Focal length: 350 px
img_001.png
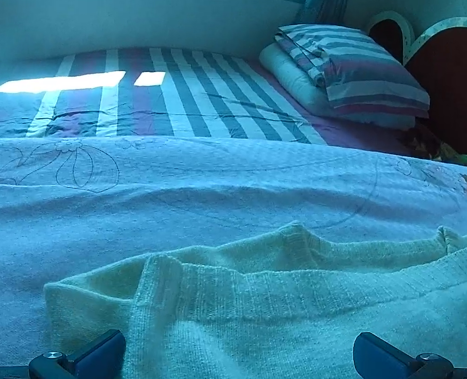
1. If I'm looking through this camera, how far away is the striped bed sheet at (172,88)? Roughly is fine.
About 48 inches
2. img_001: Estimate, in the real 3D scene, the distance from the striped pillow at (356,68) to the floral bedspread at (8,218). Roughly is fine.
About 49 inches
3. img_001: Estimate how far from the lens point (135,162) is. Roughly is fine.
About 10 inches
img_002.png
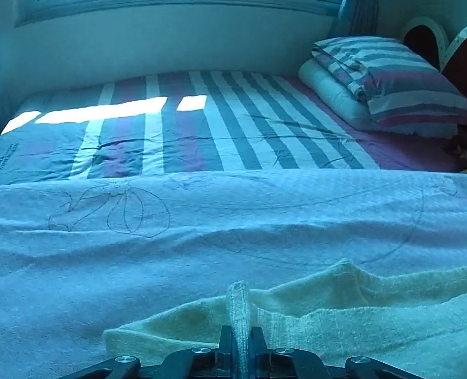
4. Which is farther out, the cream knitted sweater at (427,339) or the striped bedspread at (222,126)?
The striped bedspread
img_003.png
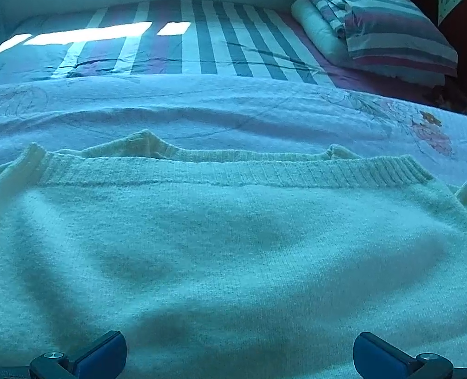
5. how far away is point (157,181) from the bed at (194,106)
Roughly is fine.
About 4 inches
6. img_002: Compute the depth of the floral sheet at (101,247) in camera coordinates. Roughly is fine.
About 9 inches
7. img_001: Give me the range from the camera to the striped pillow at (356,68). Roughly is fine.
About 47 inches
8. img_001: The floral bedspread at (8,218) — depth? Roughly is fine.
About 7 inches
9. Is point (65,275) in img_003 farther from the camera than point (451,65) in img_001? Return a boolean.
False
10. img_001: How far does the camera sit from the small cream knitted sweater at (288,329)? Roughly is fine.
About 6 inches
